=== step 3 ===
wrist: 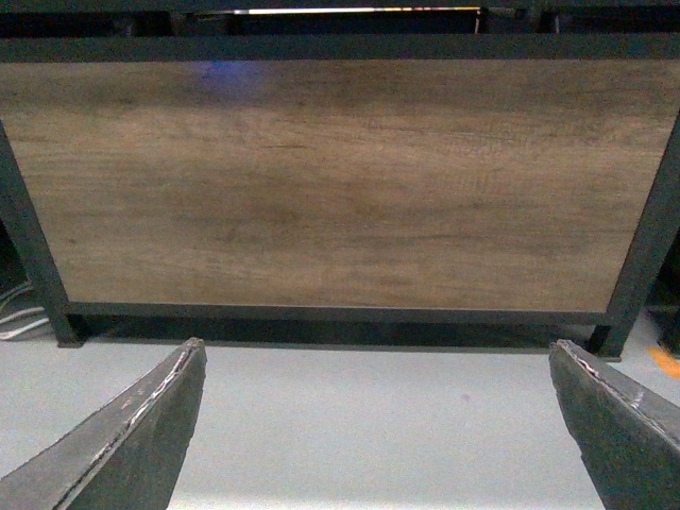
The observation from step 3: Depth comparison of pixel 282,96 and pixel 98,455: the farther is pixel 282,96.
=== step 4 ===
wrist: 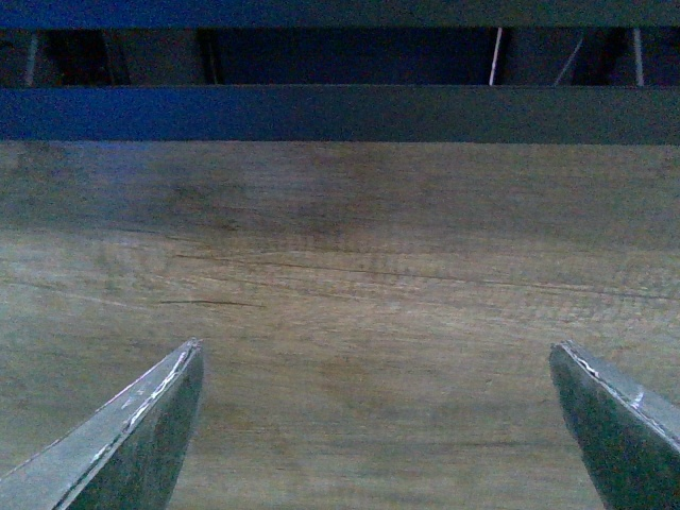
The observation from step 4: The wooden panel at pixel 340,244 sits 244 mm from the camera.
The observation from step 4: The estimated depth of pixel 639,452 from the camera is 75 mm.
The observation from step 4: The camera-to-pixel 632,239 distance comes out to 234 mm.
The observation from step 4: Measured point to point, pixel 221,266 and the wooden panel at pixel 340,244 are 73 mm apart.
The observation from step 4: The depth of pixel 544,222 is 232 mm.
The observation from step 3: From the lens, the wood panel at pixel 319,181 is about 625 mm away.
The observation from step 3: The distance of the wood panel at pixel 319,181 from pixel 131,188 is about 289 mm.
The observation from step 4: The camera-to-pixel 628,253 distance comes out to 238 mm.
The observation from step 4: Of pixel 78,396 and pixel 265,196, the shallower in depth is pixel 265,196.
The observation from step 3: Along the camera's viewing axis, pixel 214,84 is 559 mm out.
